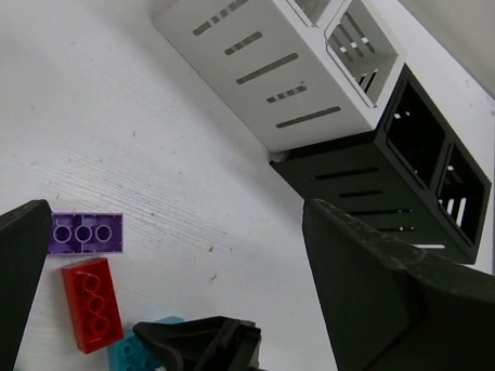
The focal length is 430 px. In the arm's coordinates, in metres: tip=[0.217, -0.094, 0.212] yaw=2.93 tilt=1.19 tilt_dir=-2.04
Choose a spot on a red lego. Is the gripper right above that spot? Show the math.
Red lego: at (92, 300)
Spot straight below the gripper: (32, 236)
Offset right in the picture ≈ 0.043 m
Offset up in the picture ≈ -0.047 m
Picture right, in the arm's axes = (cos(yaw), sin(yaw)) = (cos(2.93), sin(2.93)) = (-0.978, 0.210)
Picture up, in the arm's axes = (-sin(yaw), cos(yaw)) = (-0.210, -0.978)
Move = offset right × picture right + offset up × picture up = 0.043 × (-0.978, 0.210) + (-0.047) × (-0.210, -0.978) = (-0.032, 0.055) m
New position = tip + move = (0.217, -0.094) + (-0.032, 0.055) = (0.185, -0.039) m
Distance to move = √((-0.032)² + 0.055²) = 0.064 m
Lined up (within 0.02 m)? 0.064 ≥ 0.02, so no
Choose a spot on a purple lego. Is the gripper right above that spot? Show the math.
Purple lego: at (80, 233)
Spot straight below the gripper: (32, 236)
Offset right in the picture ≈ 0.031 m
Offset up in the picture ≈ 0.003 m
Picture right, in the arm's axes = (cos(yaw), sin(yaw)) = (cos(2.93), sin(2.93)) = (-0.978, 0.210)
Picture up, in the arm's axes = (-sin(yaw), cos(yaw)) = (-0.210, -0.978)
Move = offset right × picture right + offset up × picture up = 0.031 × (-0.978, 0.210) + 0.003 × (-0.210, -0.978) = (-0.031, 0.004) m
New position = tip + move = (0.217, -0.094) + (-0.031, 0.004) = (0.186, -0.090) m
Distance to move = √((-0.031)² + 0.004²) = 0.031 m
Lined up (within 0.02 m)? 0.031 ≥ 0.02, so no
